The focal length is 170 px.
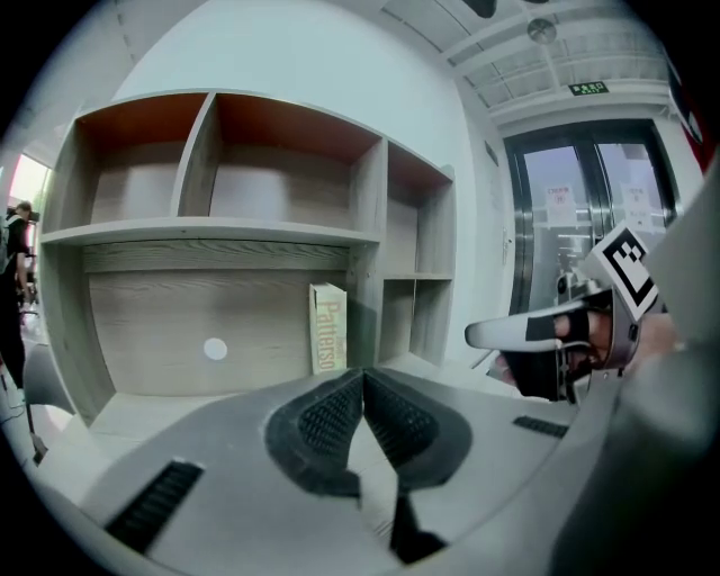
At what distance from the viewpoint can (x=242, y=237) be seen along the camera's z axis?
0.241 m

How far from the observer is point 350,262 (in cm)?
36.8

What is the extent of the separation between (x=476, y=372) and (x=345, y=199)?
0.594m

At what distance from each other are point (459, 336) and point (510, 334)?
2.555 ft

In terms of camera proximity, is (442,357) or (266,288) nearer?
(266,288)

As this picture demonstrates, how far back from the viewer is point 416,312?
51.8 cm

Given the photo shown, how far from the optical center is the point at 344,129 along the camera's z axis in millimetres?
242

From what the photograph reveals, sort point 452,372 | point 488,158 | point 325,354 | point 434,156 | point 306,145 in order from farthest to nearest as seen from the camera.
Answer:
point 488,158 → point 434,156 → point 452,372 → point 306,145 → point 325,354

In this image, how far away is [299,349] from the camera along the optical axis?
35.6 centimetres

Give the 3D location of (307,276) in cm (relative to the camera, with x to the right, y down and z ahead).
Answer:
(-11.4, -1.7, 34.8)

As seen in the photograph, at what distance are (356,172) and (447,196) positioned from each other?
25.9 centimetres

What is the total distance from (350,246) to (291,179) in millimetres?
191

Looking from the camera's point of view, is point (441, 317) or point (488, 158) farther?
point (488, 158)

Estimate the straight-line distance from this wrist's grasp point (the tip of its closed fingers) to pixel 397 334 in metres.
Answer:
0.427

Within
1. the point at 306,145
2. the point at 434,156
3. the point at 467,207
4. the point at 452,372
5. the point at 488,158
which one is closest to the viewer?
the point at 306,145

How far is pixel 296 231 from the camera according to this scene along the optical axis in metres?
0.218

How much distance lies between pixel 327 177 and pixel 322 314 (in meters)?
0.319

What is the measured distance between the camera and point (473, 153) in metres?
0.780

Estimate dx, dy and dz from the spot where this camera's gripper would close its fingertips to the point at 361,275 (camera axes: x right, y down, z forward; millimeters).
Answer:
(-8, -72, 223)

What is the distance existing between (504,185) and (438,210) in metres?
1.482

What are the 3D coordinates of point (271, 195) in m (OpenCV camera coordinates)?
(-0.179, -0.178, 0.291)

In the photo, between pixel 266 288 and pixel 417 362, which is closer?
pixel 266 288

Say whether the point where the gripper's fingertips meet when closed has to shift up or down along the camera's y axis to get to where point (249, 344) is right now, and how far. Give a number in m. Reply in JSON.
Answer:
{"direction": "down", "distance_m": 0.072}

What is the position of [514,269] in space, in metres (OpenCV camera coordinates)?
(1.546, -0.152, 1.365)

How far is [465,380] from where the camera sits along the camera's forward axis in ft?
1.235

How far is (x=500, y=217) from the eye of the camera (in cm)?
107.7

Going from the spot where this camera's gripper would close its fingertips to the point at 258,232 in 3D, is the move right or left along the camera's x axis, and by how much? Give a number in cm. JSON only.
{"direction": "left", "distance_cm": 15.5}
